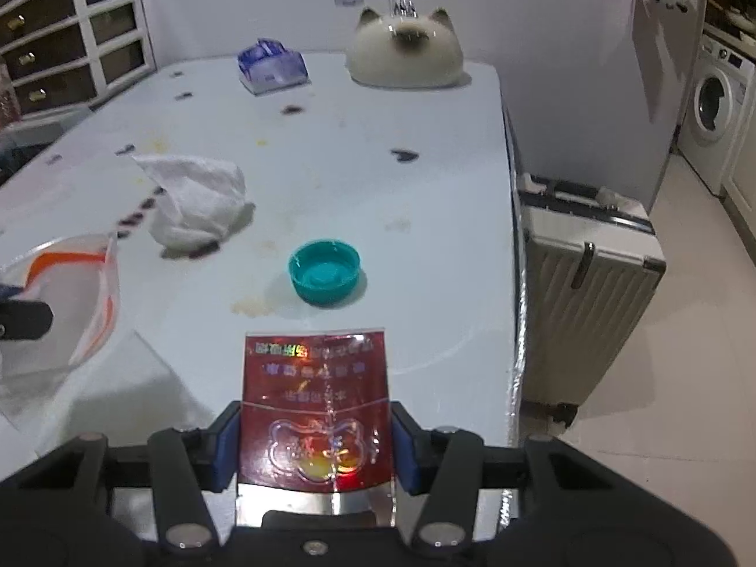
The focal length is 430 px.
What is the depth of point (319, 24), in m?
0.71
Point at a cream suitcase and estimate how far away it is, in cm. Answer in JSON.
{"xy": [594, 259], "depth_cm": 61.9}
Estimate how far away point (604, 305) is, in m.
0.68
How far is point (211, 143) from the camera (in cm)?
49.5
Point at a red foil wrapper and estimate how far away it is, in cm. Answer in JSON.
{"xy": [314, 395], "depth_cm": 13.3}
